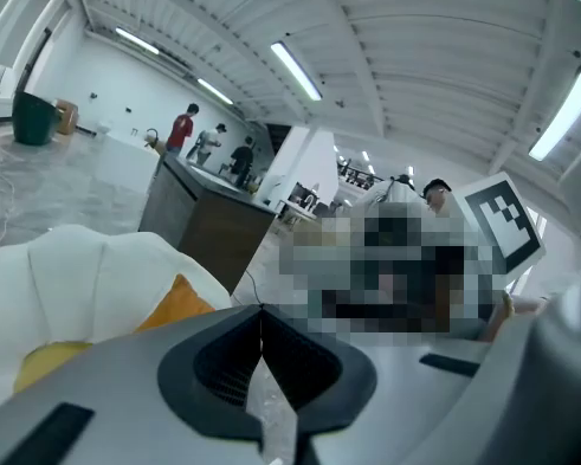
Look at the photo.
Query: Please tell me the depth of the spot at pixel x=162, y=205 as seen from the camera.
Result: 83.4 centimetres
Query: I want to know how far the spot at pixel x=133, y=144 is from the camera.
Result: 154.6 centimetres
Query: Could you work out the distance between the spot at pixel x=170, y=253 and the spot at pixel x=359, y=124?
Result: 386.8 centimetres
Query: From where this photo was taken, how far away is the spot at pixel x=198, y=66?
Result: 288.0 centimetres
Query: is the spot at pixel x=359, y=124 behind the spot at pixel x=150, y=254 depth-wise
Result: yes
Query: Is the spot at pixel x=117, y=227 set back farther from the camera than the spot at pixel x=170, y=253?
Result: yes
